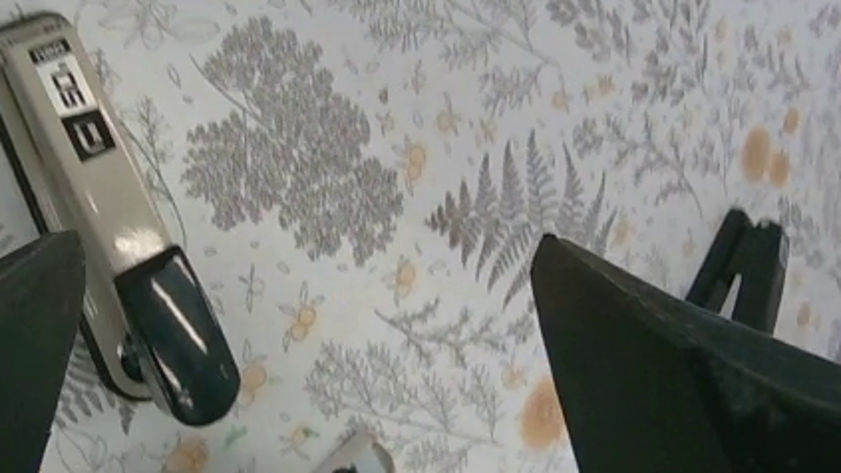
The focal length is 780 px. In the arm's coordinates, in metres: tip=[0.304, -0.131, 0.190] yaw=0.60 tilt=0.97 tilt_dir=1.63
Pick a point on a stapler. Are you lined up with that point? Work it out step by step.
Stapler: at (154, 332)
Spot straight below the gripper: (76, 186)
Offset right in the picture ≈ 0.020 m
Offset up in the picture ≈ -0.049 m
Picture right, in the arm's axes = (cos(yaw), sin(yaw)) = (cos(0.60), sin(0.60)) = (0.825, 0.565)
Picture up, in the arm's axes = (-sin(yaw), cos(yaw)) = (-0.565, 0.825)
Move = offset right · picture right + offset up · picture up = 0.020 · (0.825, 0.565) + (-0.049) · (-0.565, 0.825) = (0.044, -0.029) m
Target = tip + move = (0.304, -0.131) + (0.044, -0.029) = (0.348, -0.160) m
Distance to move = √(0.044² + (-0.029)²) = 0.053 m
Lined up (within 0.02 m)? 0.053 ≥ 0.02, so no
